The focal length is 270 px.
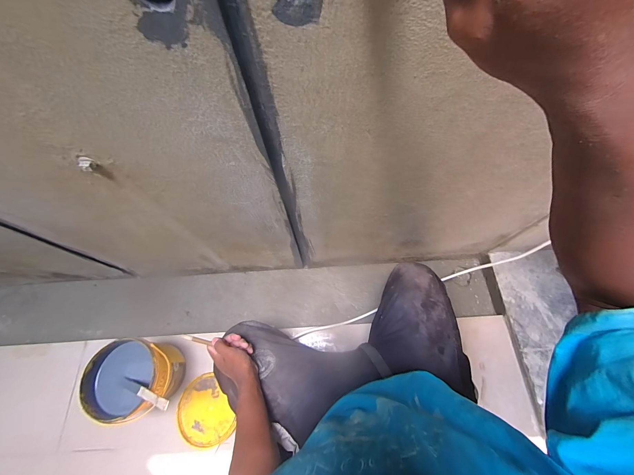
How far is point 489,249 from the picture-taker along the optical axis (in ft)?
2.87

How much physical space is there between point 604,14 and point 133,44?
0.34 meters

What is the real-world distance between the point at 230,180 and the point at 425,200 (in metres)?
0.39

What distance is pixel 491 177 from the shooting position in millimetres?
490

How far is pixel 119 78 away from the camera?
0.953 ft

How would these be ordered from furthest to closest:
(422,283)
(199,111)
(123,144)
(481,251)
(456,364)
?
(481,251) > (422,283) > (456,364) > (123,144) > (199,111)

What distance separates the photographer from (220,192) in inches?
19.74

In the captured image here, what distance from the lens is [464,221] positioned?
66.1 centimetres

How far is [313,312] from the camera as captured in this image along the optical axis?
2.938 ft

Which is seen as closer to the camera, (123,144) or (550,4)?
(550,4)

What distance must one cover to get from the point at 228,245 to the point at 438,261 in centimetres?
70.4

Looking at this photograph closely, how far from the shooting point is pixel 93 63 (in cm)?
27.5

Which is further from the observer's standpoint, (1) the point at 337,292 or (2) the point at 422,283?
(1) the point at 337,292

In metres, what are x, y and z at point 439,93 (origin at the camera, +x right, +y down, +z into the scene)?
(0.150, -0.176, 0.326)

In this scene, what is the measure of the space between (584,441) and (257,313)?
0.84 metres

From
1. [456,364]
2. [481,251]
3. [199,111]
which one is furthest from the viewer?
[481,251]

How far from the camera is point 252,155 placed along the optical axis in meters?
0.41

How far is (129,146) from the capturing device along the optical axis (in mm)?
380

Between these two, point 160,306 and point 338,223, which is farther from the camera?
point 160,306

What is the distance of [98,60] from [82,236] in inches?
23.05

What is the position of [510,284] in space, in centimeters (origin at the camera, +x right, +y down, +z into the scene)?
(61.1, 14.8, 84.2)

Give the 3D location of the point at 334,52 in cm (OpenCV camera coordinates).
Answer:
(1.8, -19.1, 27.5)

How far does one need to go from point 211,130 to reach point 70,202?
1.275 feet
